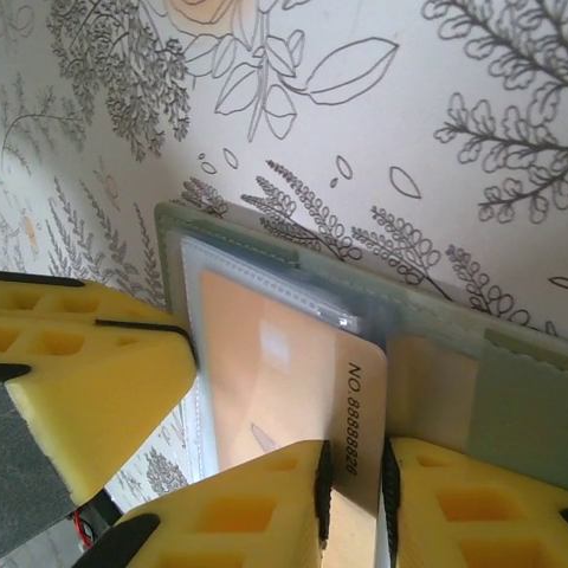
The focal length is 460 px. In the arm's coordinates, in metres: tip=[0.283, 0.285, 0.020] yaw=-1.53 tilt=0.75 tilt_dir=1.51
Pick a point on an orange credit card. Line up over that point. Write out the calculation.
Orange credit card: at (278, 368)
Going straight down, the gripper lands at: (357, 459)
Offset right in the image ~ -0.025 m
Offset up in the image ~ 0.012 m
Image right, in the arm's axes = (cos(yaw), sin(yaw)) = (cos(-1.53), sin(-1.53)) = (0.041, -0.999)
Image up, in the arm's axes = (-sin(yaw), cos(yaw)) = (0.999, 0.041)
Move = offset right * image right + offset up * image up = -0.025 * (0.041, -0.999) + 0.012 * (0.999, 0.041) = (0.011, 0.025) m
Goal = tip + move = (0.283, 0.285) + (0.011, 0.025) = (0.294, 0.310) m
Length of the move = sqrt(0.011**2 + 0.025**2) = 0.027 m
Lined up to begin with (within 0.02 m)? 0.027 >= 0.02, so no
